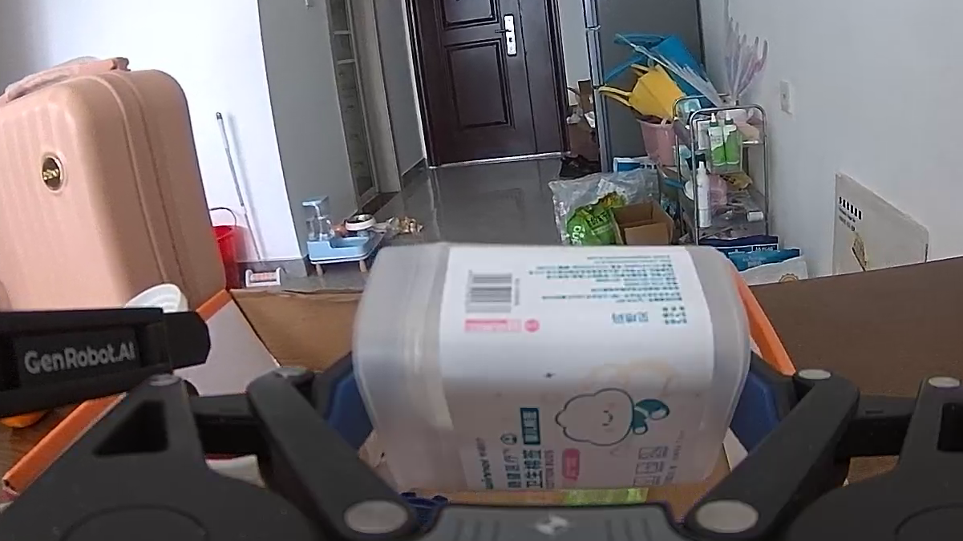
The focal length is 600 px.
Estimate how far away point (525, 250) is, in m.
0.12
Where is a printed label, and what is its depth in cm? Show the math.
Pixel: (553, 353)
Opposite edges: (442, 368), (712, 368)
Span in the image = 712 − 442 = 270 px
Actual span ≈ 4.9 cm
Depth = focal length × actual span ÷ span in the image = 600 × 4.9 ÷ 270 = 10.9 cm
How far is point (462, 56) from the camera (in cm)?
448.4
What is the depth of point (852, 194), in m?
1.19
